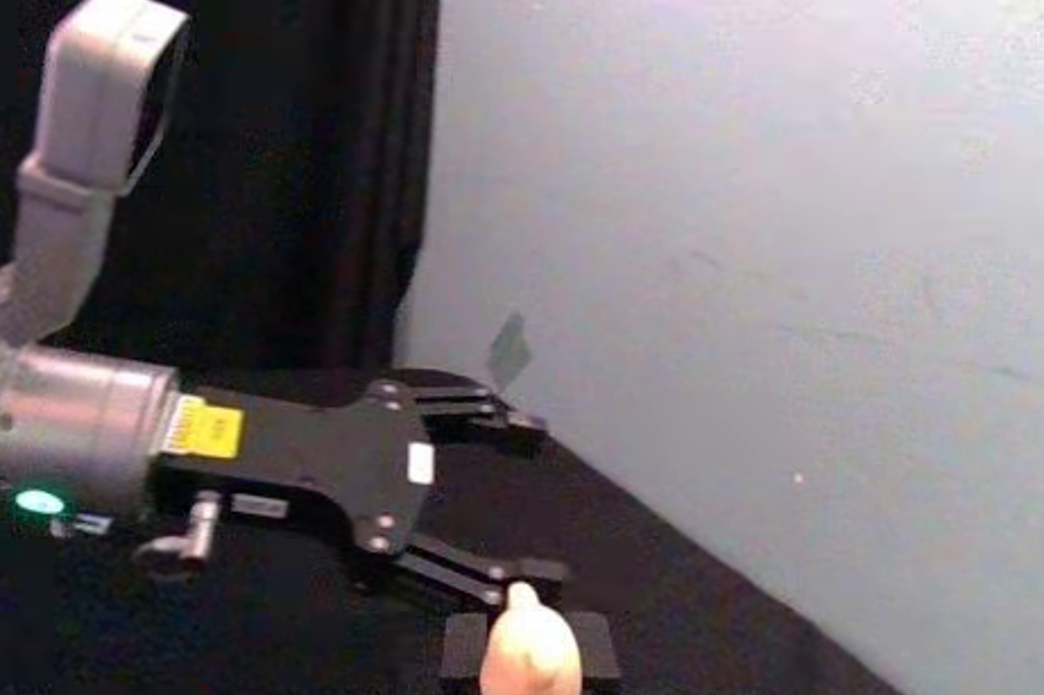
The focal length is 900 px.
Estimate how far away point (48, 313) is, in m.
0.270
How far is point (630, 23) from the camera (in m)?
0.656
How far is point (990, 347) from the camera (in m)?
0.429
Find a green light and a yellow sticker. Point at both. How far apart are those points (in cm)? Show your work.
Green light: at (39, 501), depth ≈ 30.3 cm
Yellow sticker: at (207, 428), depth ≈ 31.9 cm
Gap across the image ≈ 5.8 cm
Depth gap = 31.9 - 30.3 = 1.6 cm
Distance = sqrt(gap across the image^2 + depth gap^2) = sqrt(5.8^2 + 1.6^2) = 6.0 cm
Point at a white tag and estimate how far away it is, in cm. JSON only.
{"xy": [417, 462], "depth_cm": 33.1}
